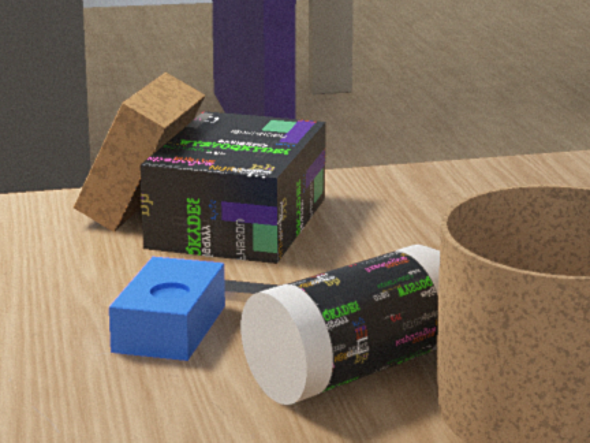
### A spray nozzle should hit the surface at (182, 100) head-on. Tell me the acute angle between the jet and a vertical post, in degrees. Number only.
27

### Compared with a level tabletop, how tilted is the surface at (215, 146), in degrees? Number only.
0

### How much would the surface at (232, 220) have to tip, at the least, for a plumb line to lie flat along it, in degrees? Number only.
0

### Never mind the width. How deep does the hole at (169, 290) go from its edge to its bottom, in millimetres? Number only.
3

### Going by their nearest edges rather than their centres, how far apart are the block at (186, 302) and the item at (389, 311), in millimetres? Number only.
33

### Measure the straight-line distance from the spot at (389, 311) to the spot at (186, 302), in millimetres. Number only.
111

